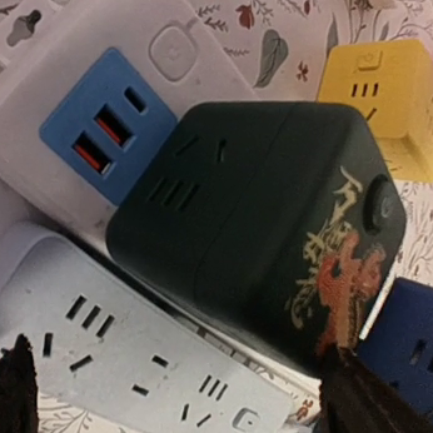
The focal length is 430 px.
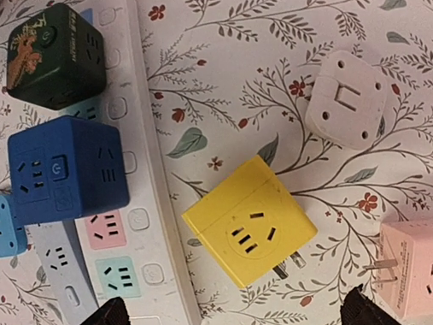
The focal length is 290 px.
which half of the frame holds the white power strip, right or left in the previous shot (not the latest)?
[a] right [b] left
[b] left

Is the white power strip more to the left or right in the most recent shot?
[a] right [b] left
[b] left

